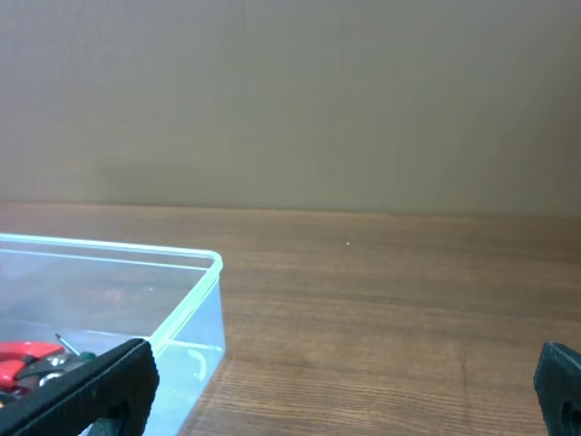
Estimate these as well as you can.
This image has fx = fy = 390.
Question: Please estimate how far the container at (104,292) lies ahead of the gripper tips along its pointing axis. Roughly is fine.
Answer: approximately 23 cm

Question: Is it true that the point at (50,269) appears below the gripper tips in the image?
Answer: no

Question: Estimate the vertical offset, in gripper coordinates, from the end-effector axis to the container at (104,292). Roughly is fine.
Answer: down: 15 cm

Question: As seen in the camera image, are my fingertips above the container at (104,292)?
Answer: no

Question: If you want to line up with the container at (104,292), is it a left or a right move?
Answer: left

